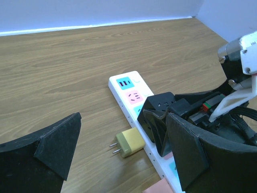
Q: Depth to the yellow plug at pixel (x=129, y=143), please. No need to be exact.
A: 28 centimeters.
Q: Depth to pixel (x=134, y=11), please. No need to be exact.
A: 60 centimeters.
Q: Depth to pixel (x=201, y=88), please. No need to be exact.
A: 45 centimeters.
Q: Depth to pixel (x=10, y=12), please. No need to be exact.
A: 41 centimeters.
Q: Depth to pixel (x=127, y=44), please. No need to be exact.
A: 51 centimeters.
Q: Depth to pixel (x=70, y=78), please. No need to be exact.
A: 38 centimeters.
